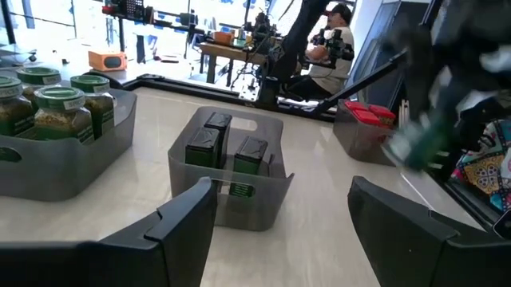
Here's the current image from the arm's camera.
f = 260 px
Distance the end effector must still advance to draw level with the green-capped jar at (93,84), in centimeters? 32.6
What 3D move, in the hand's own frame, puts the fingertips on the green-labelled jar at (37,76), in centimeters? left: 32.0, then up: 2.4, then forward: 27.3
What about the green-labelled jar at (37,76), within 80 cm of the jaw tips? Yep.
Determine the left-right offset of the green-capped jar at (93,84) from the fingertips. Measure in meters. left: 0.277
